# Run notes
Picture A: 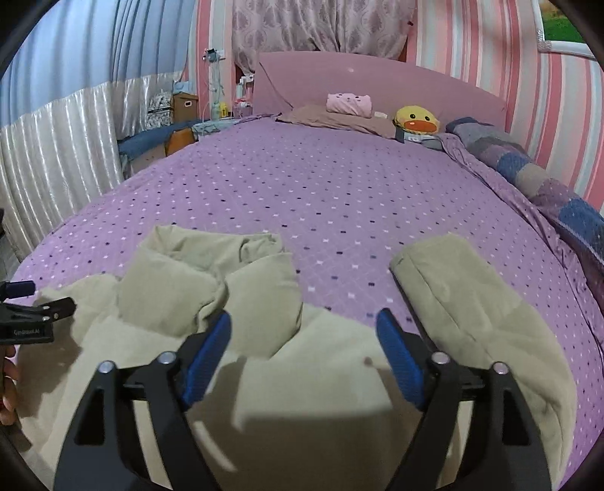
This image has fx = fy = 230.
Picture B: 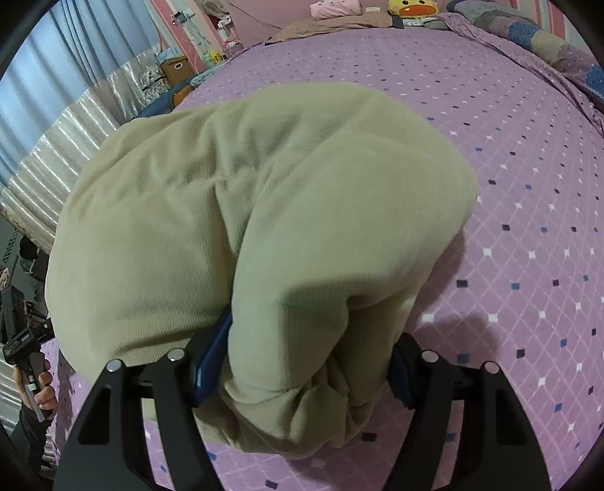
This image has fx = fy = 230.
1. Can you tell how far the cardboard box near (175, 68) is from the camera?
1.293 m.
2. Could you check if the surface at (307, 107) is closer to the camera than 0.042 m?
No.
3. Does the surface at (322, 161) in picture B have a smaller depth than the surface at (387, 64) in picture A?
Yes.
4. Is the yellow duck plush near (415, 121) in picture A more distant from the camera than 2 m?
No.
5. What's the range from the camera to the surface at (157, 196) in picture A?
0.477 m.
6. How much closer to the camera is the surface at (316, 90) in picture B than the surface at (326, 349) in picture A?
0.059 m.
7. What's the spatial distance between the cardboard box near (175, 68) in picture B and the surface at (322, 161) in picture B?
2.202 m.
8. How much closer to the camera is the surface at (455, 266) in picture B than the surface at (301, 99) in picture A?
1.270 m.
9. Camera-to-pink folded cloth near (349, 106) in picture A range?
1.245 m.
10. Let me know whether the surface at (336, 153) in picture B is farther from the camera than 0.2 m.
No.
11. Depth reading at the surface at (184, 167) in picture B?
0.110 m.
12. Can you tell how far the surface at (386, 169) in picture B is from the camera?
0.081 m.
